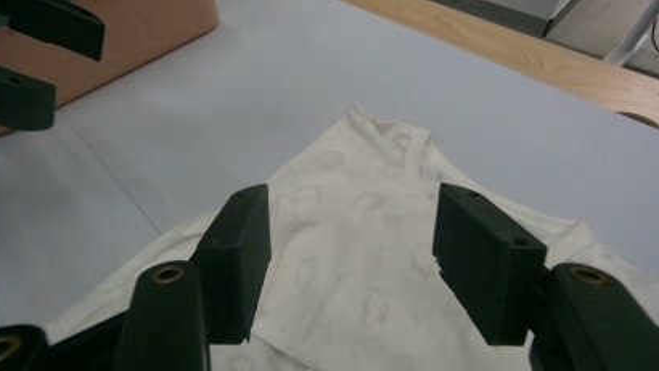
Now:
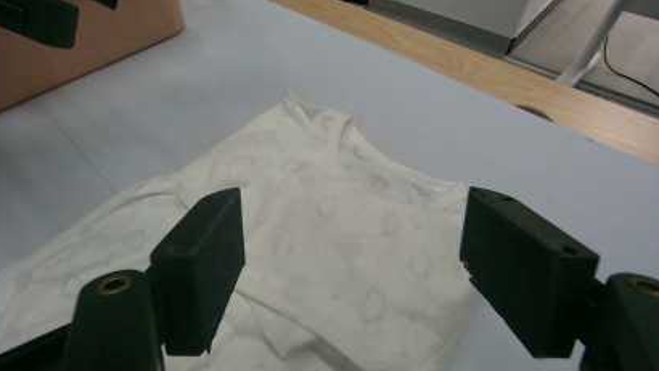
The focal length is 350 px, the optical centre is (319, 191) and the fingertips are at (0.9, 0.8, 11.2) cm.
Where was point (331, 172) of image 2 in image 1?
[418, 208]
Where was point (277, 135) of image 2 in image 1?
[345, 158]
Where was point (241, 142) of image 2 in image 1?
[305, 167]
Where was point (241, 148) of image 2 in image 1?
[306, 175]
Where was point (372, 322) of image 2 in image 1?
out of view
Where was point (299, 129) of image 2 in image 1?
[371, 150]
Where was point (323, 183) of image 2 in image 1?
[412, 224]
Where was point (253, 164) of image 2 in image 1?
[321, 197]
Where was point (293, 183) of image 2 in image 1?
[375, 224]
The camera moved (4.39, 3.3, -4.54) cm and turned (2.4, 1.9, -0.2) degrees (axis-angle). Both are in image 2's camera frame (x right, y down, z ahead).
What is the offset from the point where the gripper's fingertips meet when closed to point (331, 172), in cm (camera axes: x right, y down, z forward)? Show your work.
In image 1: (418, 208)
Lens distortion: small
Corrected for the turn = (418, 208) rotated by (-2.4, -1.9, 0.2) degrees = (406, 223)
Parallax in x = 406 - 331 = 75 px
Pixels from centre = 406 - 319 = 87 px
Depth = (focal length * move right - pixels from centre * move ahead) / parallax = (350 * 4.39 - 87 * (-4.54)) / 75 = (1536.5 - (-394.98)) / 75 = 1931.48 / 75 = 25.8 cm
Right of the camera = (x - centre x) * depth / focal length = (331 - 319) * 25.8 / 350 = 0.9 cm
Down from the camera = (y - centre y) * depth / focal length = (172 - 191) * 25.8 / 350 = -1.4 cm
Offset = (right, down, depth) - fingertips = (0.9, -1.4, 25.8) - (0.9, 0.8, 11.2) = (0.0, -2.2, 14.6) cm
If I closed now, would that point be between the fingertips? no
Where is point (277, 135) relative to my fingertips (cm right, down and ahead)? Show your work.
In image 1: (345, 158)
Lens distortion: small
Corrected for the turn = (345, 158) rotated by (-2.4, -1.9, 0.2) degrees = (333, 173)
Parallax in x = 333 - 277 = 56 px
Pixels from centre = 333 - 319 = 14 px
Depth = (focal length * move right - pixels from centre * move ahead) / parallax = (350 * 4.39 - 14 * (-4.54)) / 56 = (1536.5 - (-63.56)) / 56 = 1600.06 / 56 = 28.6 cm
Right of the camera = (x - centre x) * depth / focal length = (277 - 319) * 28.6 / 350 = -3.4 cm
Down from the camera = (y - centre y) * depth / focal length = (135 - 191) * 28.6 / 350 = -4.6 cm
Offset = (right, down, depth) - fingertips = (-3.4, -4.6, 28.6) - (0.9, 0.8, 11.2) = (-4.3, -5.4, 17.4) cm
If I closed now, would that point be between the fingertips? no
